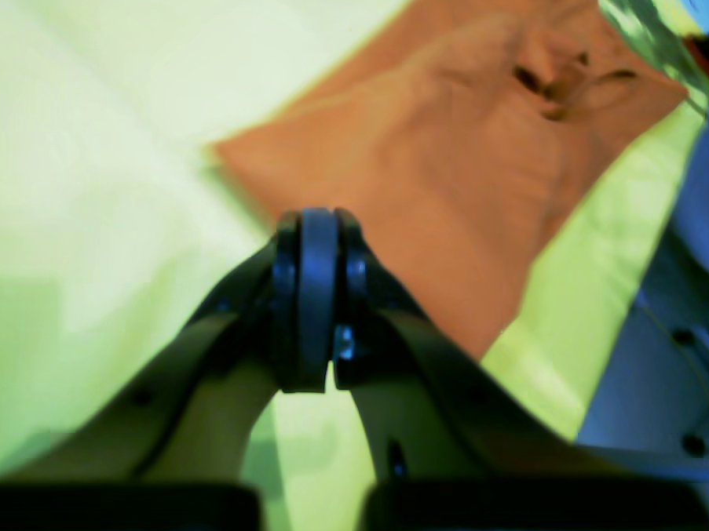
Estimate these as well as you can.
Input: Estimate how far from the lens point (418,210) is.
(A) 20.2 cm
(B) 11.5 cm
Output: A
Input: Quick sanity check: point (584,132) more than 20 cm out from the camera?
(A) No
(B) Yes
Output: B
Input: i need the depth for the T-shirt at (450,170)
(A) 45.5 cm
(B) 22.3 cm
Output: B
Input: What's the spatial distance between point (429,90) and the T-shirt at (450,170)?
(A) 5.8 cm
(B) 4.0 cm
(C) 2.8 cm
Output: B
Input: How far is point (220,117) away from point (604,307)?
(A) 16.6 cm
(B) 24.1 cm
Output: B
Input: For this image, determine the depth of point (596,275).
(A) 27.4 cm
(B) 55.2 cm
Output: A
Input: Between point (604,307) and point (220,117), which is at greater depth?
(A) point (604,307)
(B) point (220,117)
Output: A
